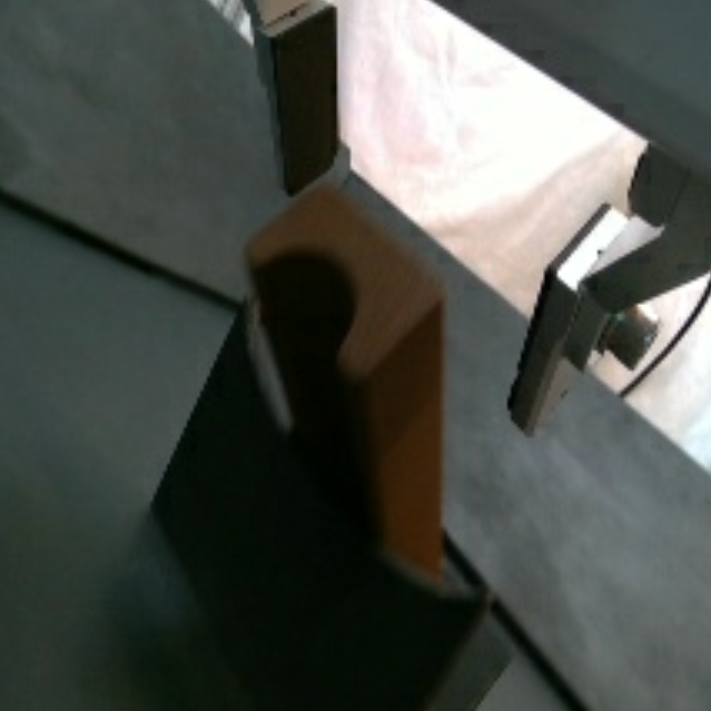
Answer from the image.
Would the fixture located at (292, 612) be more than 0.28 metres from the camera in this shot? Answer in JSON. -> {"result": false}
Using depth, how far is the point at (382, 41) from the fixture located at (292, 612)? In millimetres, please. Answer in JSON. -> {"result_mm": 735}
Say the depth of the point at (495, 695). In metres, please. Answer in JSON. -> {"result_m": 0.272}
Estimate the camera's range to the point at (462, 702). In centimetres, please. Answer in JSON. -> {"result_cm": 21.4}
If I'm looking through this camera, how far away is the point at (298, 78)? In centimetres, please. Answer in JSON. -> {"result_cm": 13.8}
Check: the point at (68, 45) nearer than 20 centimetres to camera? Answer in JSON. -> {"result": false}
